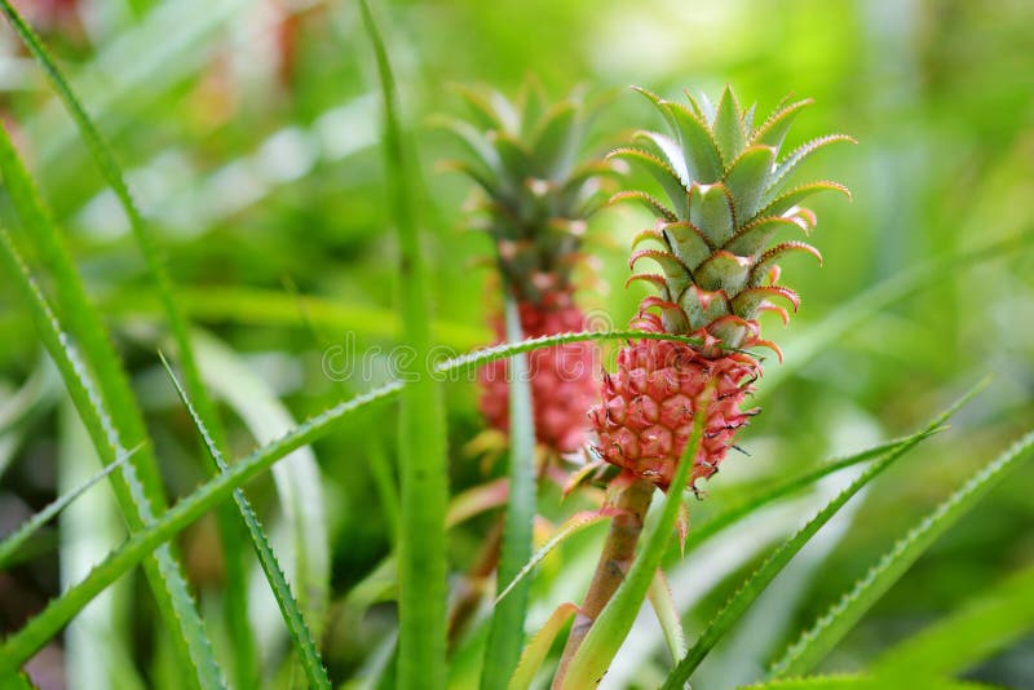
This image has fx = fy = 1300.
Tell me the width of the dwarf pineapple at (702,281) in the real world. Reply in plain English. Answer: I'd say 61 millimetres.
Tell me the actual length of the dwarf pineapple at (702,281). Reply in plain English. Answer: 140 millimetres, roughly.
